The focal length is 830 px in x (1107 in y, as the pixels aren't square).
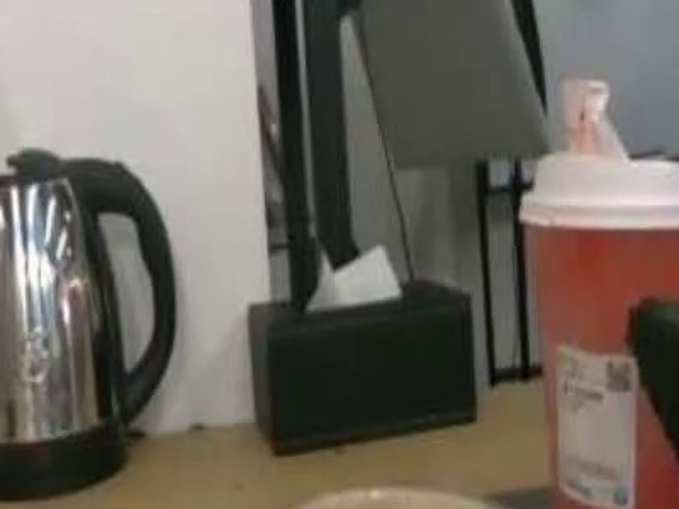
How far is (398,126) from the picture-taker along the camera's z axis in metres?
2.173

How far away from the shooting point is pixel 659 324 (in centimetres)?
12.5

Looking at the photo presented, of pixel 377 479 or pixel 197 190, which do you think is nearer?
pixel 377 479

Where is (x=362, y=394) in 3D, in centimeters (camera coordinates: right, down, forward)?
(1.8, 9.9, 78.3)

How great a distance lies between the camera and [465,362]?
2.668ft

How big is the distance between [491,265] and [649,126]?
602 mm

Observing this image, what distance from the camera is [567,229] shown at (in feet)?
1.322

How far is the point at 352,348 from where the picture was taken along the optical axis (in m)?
0.778

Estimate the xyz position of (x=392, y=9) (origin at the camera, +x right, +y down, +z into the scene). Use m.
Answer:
(0.115, -0.428, 1.986)

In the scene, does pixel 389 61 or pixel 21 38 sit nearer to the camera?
pixel 21 38

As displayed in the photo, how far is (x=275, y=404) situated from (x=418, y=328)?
0.146m

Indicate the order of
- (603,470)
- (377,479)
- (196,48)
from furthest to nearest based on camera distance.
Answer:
(196,48) → (377,479) → (603,470)

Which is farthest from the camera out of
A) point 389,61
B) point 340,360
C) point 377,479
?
point 389,61

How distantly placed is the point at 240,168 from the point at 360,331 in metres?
0.193

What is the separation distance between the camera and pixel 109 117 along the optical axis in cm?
83.9

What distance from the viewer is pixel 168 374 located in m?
0.867

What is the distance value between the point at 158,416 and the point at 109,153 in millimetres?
216

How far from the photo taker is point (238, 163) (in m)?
0.864

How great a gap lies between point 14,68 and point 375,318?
41.5cm

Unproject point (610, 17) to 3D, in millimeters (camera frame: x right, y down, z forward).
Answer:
(848, -566, 2825)

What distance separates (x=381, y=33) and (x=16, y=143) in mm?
1337

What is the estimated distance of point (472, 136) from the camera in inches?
79.80
